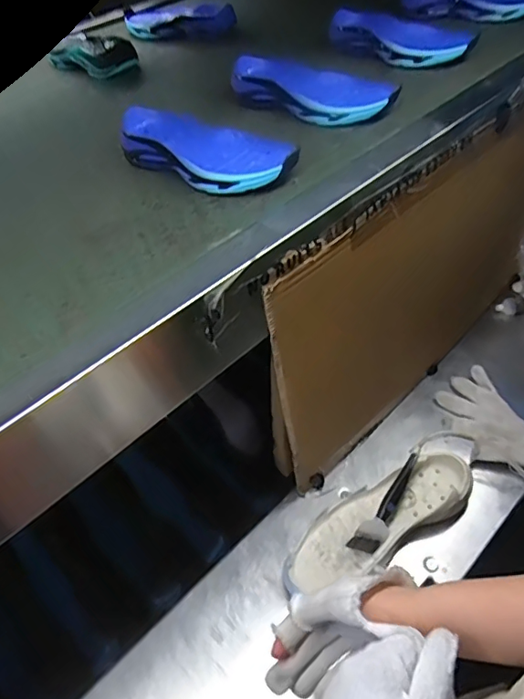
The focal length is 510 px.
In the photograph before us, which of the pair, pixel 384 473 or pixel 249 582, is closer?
pixel 249 582

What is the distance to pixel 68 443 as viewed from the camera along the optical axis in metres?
0.638

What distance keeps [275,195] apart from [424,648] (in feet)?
1.302

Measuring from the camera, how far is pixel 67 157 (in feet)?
1.978

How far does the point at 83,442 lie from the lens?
2.068 ft

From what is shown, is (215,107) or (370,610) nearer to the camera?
(370,610)

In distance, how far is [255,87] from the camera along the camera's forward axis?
633 mm

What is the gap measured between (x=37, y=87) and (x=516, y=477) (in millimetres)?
903

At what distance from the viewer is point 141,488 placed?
83.5cm

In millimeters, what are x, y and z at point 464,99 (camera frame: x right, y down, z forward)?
(233, -288, 591)

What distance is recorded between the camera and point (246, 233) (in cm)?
44.9

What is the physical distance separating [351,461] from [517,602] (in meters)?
0.408

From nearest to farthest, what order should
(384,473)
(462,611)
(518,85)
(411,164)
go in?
(462,611), (411,164), (518,85), (384,473)

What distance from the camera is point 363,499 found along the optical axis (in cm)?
70.2

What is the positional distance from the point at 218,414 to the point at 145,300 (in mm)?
477

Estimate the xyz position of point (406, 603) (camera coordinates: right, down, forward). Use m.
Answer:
(0.116, 0.203, 0.411)

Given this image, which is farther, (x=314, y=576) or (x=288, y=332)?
(x=288, y=332)

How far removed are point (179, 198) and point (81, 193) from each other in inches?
4.71

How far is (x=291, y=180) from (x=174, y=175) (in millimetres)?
123

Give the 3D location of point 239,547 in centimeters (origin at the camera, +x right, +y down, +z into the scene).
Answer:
(-3.0, 26.7, 69.4)

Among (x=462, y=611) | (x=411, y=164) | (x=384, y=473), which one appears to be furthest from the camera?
(x=384, y=473)

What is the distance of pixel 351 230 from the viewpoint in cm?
49.7

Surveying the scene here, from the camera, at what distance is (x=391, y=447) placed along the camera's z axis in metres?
0.775
